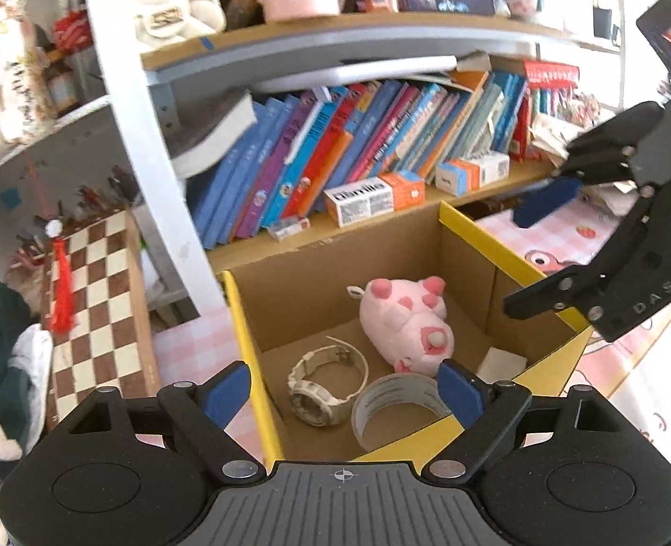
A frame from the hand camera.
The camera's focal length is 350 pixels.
the box located at (x=467, y=256) distance from lens - 34.1 centimetres
point (x=595, y=301)/point (x=236, y=119) closer to camera - point (x=595, y=301)
nearer to lens (point (x=329, y=341) / point (x=207, y=308)) - point (x=329, y=341)
point (x=532, y=301) distance to camera - 16.3 centimetres
deeper object, point (x=63, y=288) vs point (x=500, y=404) - point (x=63, y=288)
line length point (x=500, y=404) to point (x=329, y=341) - 30.5 centimetres
point (x=532, y=301) to point (x=236, y=119) straight line - 36.9 centimetres
dist point (x=207, y=308) to the box located at (x=467, y=256) - 32.7 centimetres
